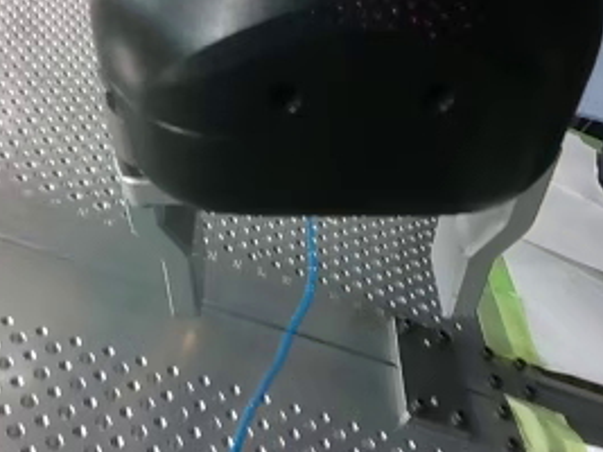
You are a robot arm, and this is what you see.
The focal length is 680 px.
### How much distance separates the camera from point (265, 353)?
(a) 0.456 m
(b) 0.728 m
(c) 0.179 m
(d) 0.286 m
(a) 0.456 m

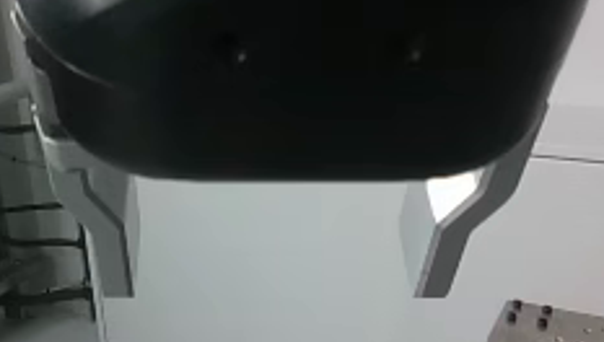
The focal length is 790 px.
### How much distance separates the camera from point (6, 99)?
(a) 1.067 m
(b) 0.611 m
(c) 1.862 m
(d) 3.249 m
(c) 1.862 m

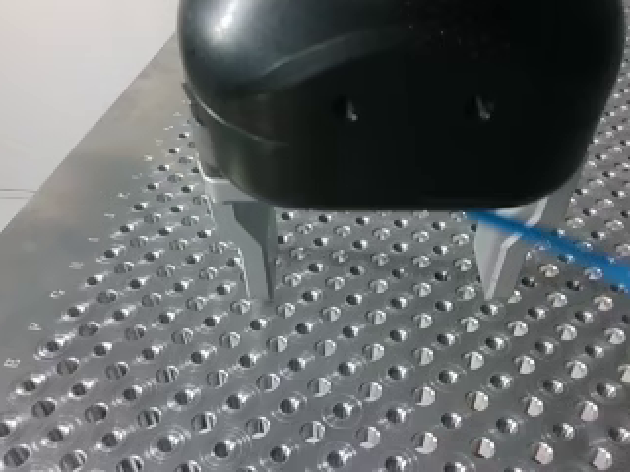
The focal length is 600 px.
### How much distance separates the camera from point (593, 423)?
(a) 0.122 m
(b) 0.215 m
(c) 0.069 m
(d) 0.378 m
(b) 0.215 m

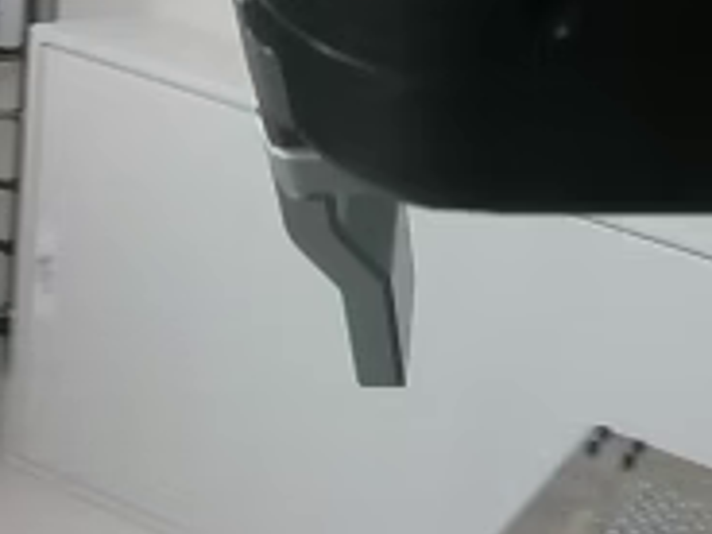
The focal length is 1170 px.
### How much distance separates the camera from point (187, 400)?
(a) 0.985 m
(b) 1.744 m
(b) 1.744 m

